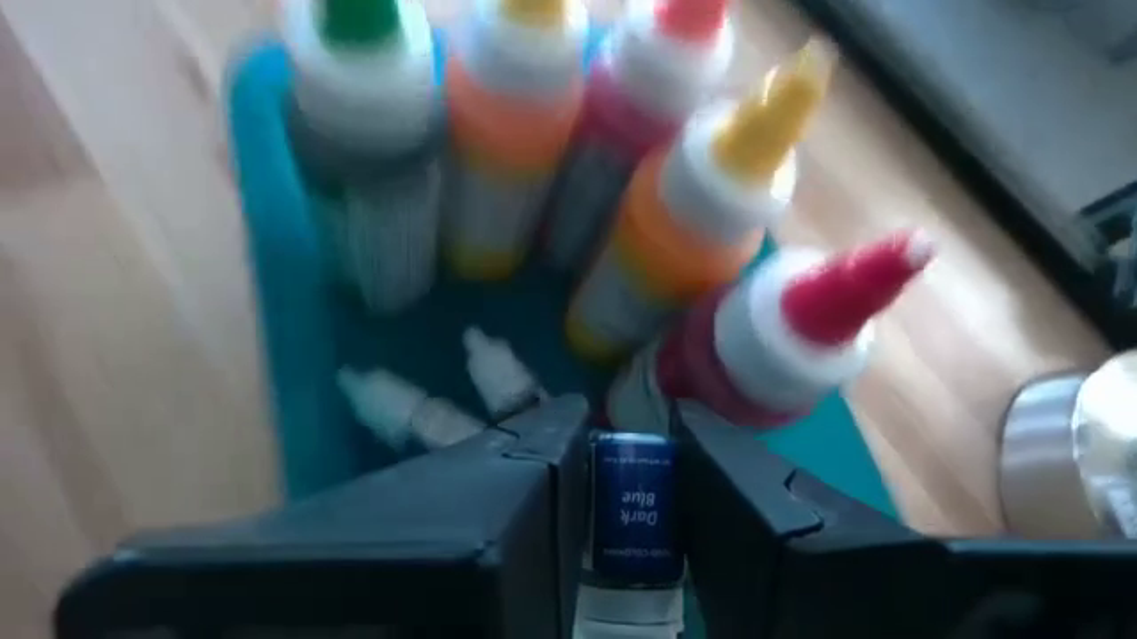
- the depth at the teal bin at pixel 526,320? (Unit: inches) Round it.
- ~8 in
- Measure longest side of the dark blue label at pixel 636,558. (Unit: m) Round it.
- ~0.02 m
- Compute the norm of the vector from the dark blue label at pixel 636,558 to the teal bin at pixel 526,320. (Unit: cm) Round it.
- ~13 cm
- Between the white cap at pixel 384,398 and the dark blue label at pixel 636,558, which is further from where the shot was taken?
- the white cap
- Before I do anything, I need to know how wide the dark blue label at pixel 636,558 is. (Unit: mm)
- ~12 mm
